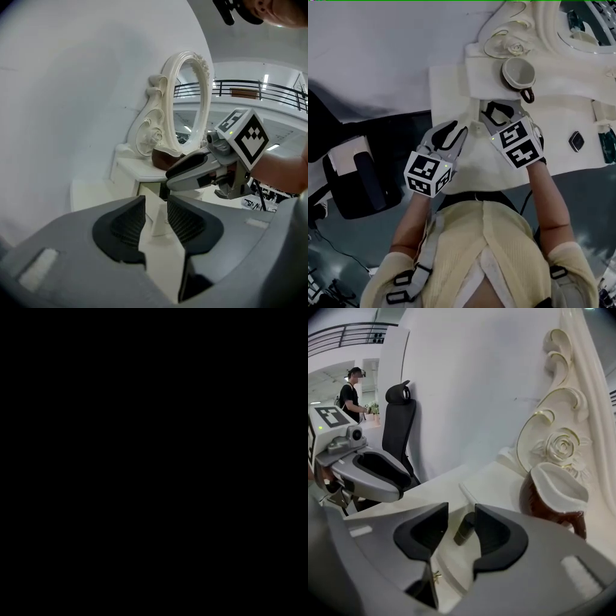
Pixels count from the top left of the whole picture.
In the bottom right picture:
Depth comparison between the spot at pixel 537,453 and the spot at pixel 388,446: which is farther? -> The spot at pixel 388,446 is further.
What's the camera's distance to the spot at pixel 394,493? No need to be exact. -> About 10 cm.
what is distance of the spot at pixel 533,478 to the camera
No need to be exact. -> Looks like 9 cm.
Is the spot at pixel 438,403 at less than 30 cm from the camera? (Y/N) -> N
